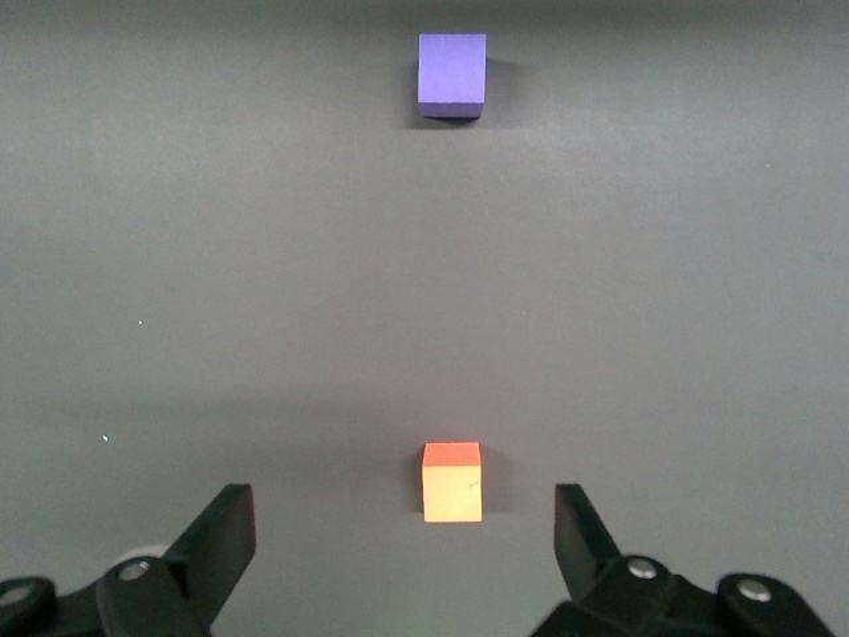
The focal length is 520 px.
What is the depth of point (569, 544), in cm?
13.2
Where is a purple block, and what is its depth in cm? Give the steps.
Position in the image: (453, 59)
Edges: (418, 74), (484, 76)
Apparent size = sqrt((484 - 418)^2 + (76 - 74)^2) = 66 px
Physical size ≈ 6.0 cm
Depth = focal length * physical size / apparent size = 520 * 6.0 / 66 = 47.3 cm
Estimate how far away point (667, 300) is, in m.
0.540
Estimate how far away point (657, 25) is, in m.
0.498
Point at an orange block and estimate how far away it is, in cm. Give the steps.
Position in the image: (453, 463)
Edges: (450, 442), (453, 521)
Apparent size = sqrt((453 - 450)^2 + (521 - 442)^2) = 79 px
Physical size ≈ 8.3 cm
Depth = focal length * physical size / apparent size = 520 * 8.3 / 79 = 54.6 cm
